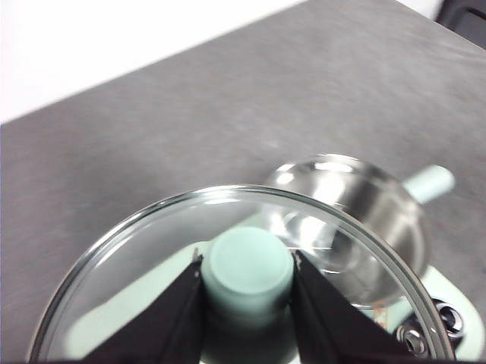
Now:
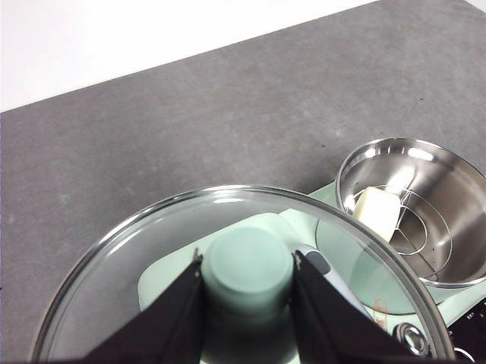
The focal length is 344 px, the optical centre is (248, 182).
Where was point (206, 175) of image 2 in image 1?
[139, 208]
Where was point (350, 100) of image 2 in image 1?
[282, 109]
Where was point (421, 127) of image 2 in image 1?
[353, 130]
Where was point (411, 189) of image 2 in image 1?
[340, 202]
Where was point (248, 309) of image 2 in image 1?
moved
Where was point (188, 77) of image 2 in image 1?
[112, 102]
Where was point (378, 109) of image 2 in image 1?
[310, 115]
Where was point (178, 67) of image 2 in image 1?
[99, 91]
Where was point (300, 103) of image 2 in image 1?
[232, 117]
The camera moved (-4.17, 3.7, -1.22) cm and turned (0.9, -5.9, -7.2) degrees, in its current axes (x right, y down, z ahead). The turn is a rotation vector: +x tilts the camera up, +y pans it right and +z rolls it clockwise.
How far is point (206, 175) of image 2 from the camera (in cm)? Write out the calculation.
Same point in image 1: (139, 208)
Lens distortion: small
Without the rotation = (139, 208) rotated by (-0.9, 5.9, 7.2) degrees = (174, 201)
Disparity in x = 174 - 206 = -32 px
Pixels from centre = 174 - 248 = -74 px
Depth = (focal length · move right - pixels from centre · move ahead) / disparity = (344 · (-4.17) - (-74) · (-1.22)) / (-32) = (-1434.48 - 90.28) / (-32) = -1524.76 / (-32) = 47.6 cm
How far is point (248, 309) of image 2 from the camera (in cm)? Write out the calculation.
Same point in image 1: it moved, so can't triangulate
Depth ≈ 10.0 cm
